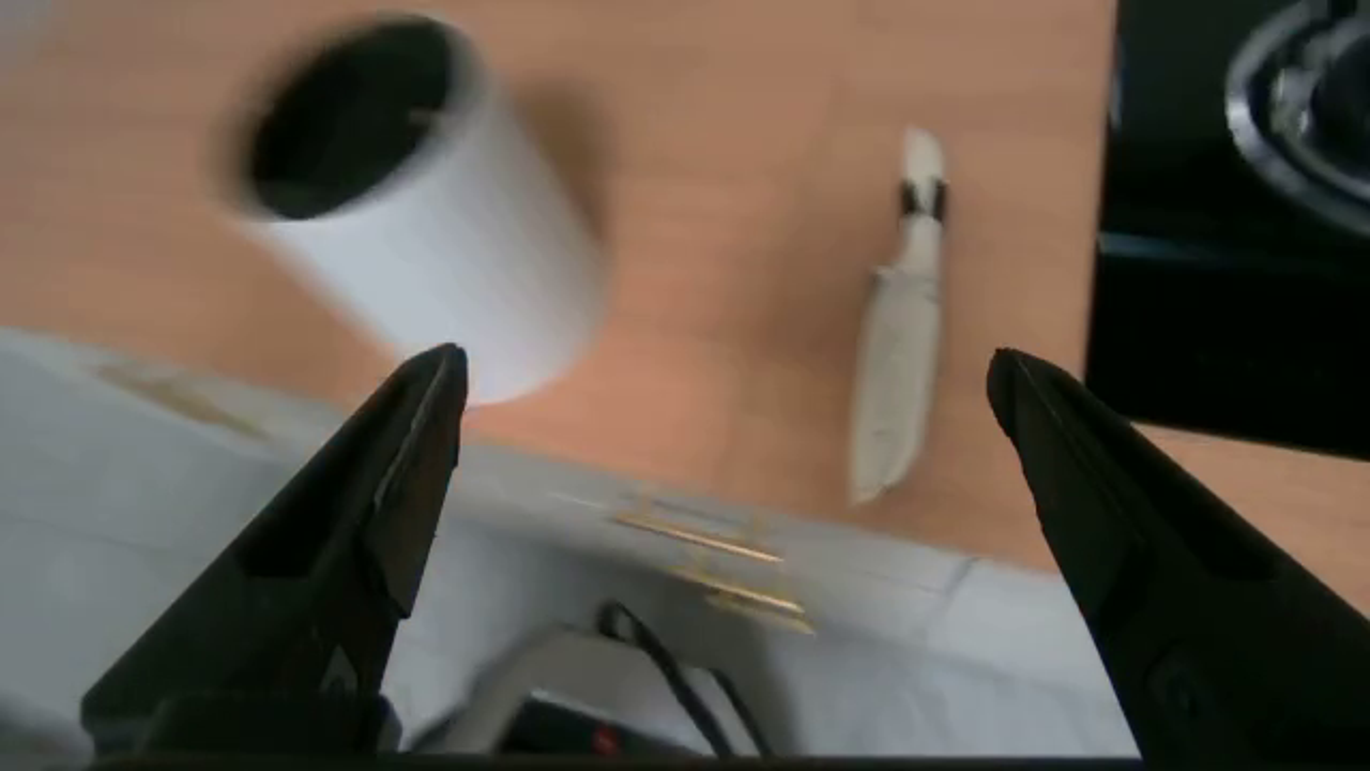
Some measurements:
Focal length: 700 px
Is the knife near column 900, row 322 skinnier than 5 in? Yes
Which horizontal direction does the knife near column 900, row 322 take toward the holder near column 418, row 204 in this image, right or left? Left
